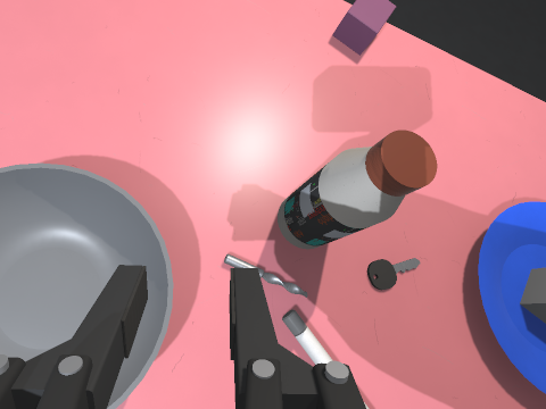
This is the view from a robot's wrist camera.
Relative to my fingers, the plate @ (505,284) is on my right.
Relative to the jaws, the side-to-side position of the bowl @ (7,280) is 0.13 m left.
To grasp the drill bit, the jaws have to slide right.
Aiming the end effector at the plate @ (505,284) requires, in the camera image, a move down.
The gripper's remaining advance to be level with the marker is 0.10 m.
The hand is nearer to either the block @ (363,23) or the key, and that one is the key.
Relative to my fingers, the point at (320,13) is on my right.
